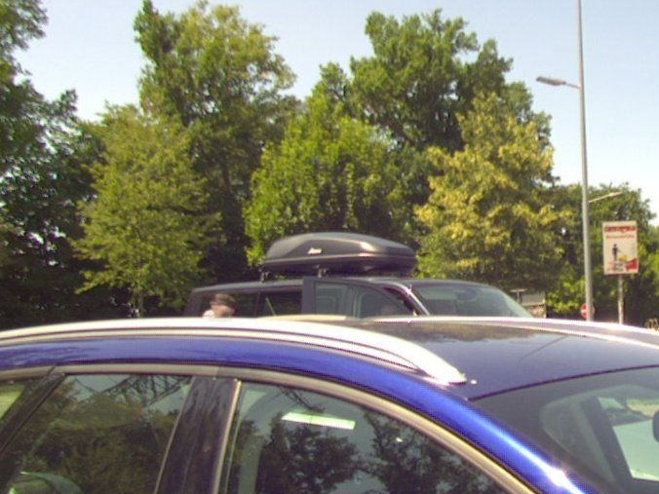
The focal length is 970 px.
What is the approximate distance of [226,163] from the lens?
4742cm

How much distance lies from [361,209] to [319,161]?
7.37 feet

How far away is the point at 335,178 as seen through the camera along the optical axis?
35.4 meters

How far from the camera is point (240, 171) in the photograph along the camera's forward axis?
182 feet

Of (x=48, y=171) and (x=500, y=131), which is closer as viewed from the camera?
(x=500, y=131)

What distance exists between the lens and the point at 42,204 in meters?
40.0

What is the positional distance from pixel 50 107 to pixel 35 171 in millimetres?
6208

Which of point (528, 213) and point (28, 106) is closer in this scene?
point (528, 213)

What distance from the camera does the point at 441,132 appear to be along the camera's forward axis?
2823 inches

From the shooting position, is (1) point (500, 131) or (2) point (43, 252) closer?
(1) point (500, 131)

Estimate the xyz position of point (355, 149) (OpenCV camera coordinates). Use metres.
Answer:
(1.05, -3.46, 36.10)

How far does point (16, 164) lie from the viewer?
42.5 meters

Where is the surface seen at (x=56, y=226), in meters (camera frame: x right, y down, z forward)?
(-10.18, -0.68, 38.34)

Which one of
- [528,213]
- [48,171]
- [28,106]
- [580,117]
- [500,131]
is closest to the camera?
[528,213]

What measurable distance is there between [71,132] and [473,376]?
44.8 metres

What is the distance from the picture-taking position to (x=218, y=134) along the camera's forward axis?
4470cm

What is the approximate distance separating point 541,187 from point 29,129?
25.3 meters

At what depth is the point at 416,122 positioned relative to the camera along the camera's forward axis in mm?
71523

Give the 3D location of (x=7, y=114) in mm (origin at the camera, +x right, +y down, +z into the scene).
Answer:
(-11911, -4774, 38612)

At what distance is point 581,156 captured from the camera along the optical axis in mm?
26738

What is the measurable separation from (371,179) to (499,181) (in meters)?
12.0

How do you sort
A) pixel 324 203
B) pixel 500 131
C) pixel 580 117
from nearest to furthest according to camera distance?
pixel 500 131, pixel 580 117, pixel 324 203

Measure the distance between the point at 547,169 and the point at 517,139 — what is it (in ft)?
4.00
